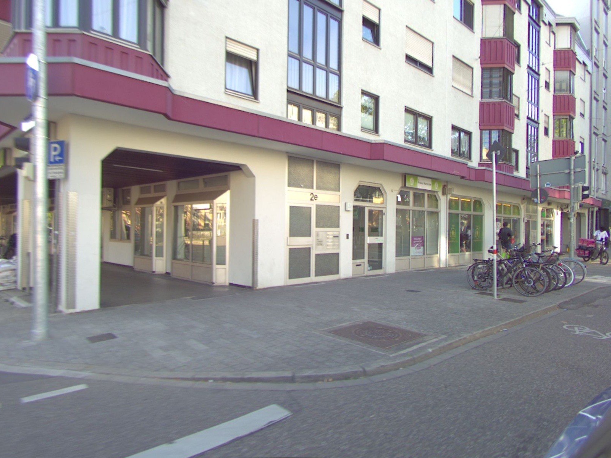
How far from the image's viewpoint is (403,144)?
1118 centimetres

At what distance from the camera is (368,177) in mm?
12125

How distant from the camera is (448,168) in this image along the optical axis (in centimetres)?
1306

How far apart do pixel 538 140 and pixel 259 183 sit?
821 inches

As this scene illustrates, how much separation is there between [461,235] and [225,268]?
36.1ft

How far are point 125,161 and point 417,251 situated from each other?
10668mm

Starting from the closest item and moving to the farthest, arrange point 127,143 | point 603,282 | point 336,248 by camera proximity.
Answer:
point 127,143
point 336,248
point 603,282

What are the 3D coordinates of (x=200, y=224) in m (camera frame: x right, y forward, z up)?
(-3.59, 12.80, 0.13)

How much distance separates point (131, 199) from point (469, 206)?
552 inches

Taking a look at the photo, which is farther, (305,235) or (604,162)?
(604,162)

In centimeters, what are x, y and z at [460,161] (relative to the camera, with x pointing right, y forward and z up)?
(544, 1362, 230)

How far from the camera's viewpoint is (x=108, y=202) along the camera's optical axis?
45.8 ft

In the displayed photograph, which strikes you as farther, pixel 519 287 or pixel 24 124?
pixel 519 287

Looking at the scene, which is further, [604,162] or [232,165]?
[604,162]

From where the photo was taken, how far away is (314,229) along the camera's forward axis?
34.5ft

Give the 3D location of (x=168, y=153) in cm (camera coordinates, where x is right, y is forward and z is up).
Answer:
(-291, 788, 155)

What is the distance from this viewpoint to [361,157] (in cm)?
1070

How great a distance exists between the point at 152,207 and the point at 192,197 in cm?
212

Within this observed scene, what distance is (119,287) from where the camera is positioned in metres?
8.88

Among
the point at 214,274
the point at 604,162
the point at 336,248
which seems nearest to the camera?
the point at 214,274

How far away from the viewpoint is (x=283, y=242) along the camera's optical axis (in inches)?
385

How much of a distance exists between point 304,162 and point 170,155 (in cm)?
367

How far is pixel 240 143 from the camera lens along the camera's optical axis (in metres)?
8.85
